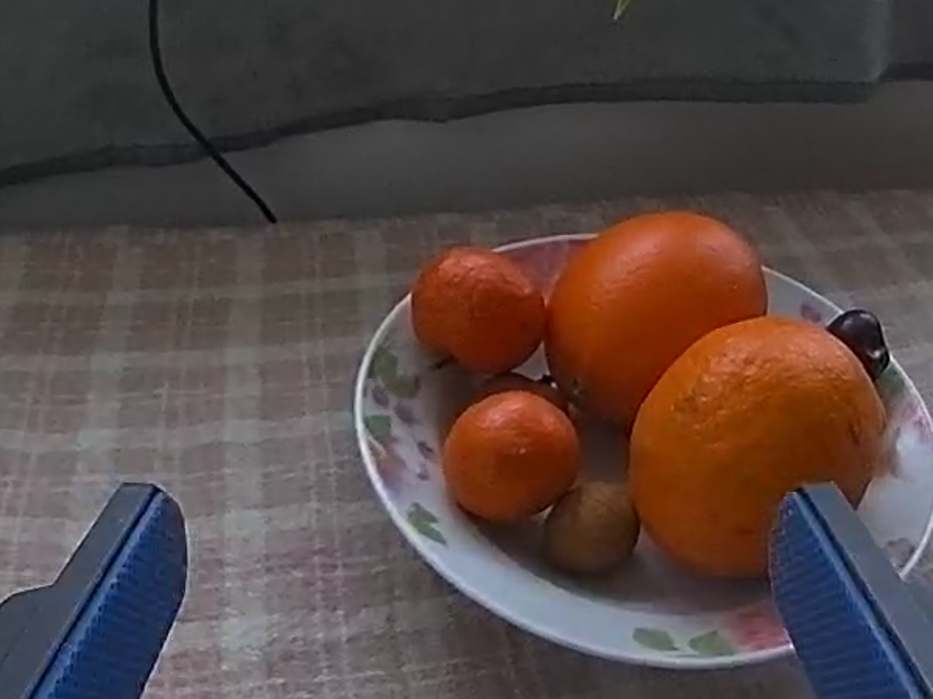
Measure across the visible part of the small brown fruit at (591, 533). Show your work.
True span: about 2.7 cm
Edges: (591, 477), (591, 575)
Apparent span = 575 - 477 = 98 px
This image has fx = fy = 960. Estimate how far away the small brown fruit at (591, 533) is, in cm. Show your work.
Distance from the camera = focal length * true span / apparent span = 960 * 2.7 / 98 = 26.4 cm
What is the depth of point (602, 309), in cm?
28.0
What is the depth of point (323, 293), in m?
0.365
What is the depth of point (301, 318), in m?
0.352
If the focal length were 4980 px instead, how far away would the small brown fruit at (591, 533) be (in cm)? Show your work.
Distance from the camera = focal length * true span / apparent span = 4980 * 2.7 / 98 = 137.2 cm
